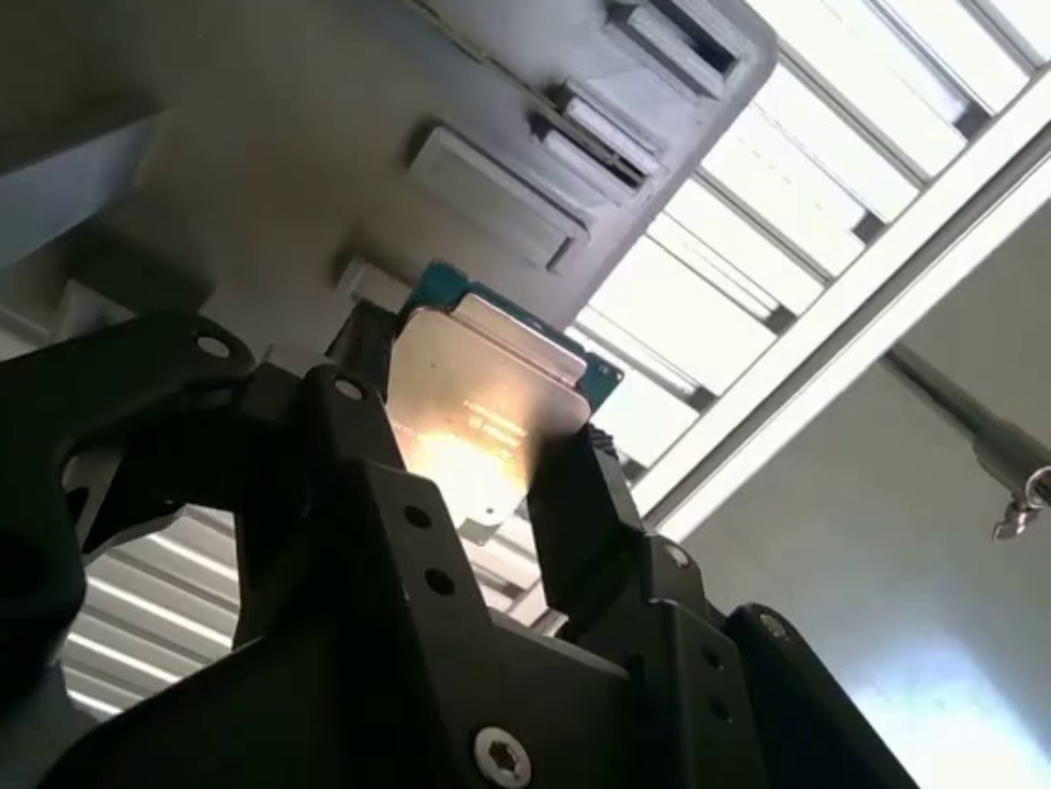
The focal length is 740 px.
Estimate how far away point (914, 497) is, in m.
1.349
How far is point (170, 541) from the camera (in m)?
0.315
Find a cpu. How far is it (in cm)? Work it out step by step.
Location: (483, 400)
Edge pixels: (395, 332), (536, 449)
Size in pixels = √((536 − 395)² + (449 − 332)²) = 183 px
Actual size ≈ 3.5 cm
Depth = focal length × actual size / size in pixels = 740 × 3.5 / 183 = 14.2 cm
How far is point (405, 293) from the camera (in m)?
0.239
